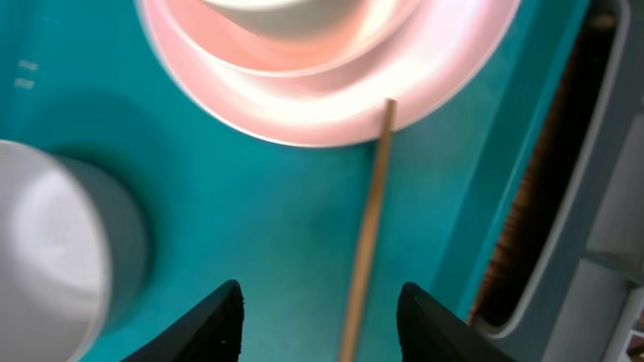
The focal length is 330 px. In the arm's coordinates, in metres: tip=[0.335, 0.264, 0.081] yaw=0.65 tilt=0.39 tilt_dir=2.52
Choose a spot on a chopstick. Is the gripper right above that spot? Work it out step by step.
Chopstick: at (365, 249)
Where the gripper would land: (338, 235)
Error right in the picture ≈ 0.015 m
Error up in the picture ≈ -0.007 m
Picture right, in the arm's axes = (cos(yaw), sin(yaw)) = (cos(0.65), sin(0.65)) = (0.796, 0.605)
Picture up, in the arm's axes = (-sin(yaw), cos(yaw)) = (-0.605, 0.796)
Move = error right × picture right + error up × picture up = 0.015 × (0.796, 0.605) + (-0.007) × (-0.605, 0.796) = (0.016, 0.004) m
New position = tip + move = (0.335, 0.264) + (0.016, 0.004) = (0.351, 0.268) m
Distance to move = √(0.016² + 0.004²) = 0.016 m
Lined up (within 0.02 m)? 0.016 < 0.02, so yes
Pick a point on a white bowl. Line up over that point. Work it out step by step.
White bowl: at (72, 234)
Where the gripper would land: (338, 235)
Error right in the picture ≈ -0.164 m
Error up in the picture ≈ -0.006 m
Picture right, in the arm's axes = (cos(yaw), sin(yaw)) = (cos(0.65), sin(0.65)) = (0.796, 0.605)
Picture up, in the arm's axes = (-sin(yaw), cos(yaw)) = (-0.605, 0.796)
Move = error right × picture right + error up × picture up = -0.164 × (0.796, 0.605) + (-0.006) × (-0.605, 0.796) = (-0.127, -0.104) m
New position = tip + move = (0.335, 0.264) + (-0.127, -0.104) = (0.208, 0.160) m
Distance to move = √((-0.127)² + (-0.104)²) = 0.164 m
Lined up to begin with (within 0.02 m)? 0.164 ≥ 0.02, so no
